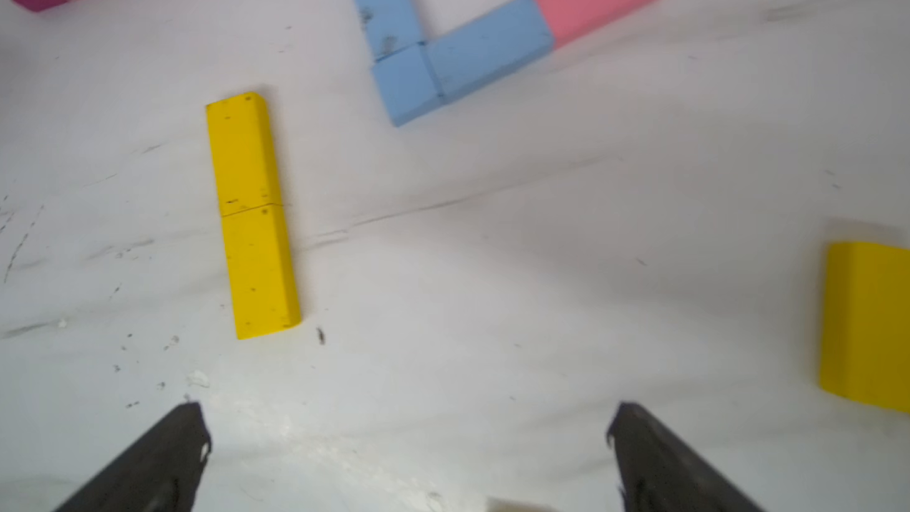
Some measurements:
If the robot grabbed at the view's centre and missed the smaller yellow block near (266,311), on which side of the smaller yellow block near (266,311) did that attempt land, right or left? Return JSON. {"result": "right"}
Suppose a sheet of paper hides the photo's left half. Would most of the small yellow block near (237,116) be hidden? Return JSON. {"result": "yes"}
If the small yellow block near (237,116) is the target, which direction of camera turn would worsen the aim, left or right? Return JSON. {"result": "right"}
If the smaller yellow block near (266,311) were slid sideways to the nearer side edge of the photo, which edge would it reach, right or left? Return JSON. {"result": "left"}
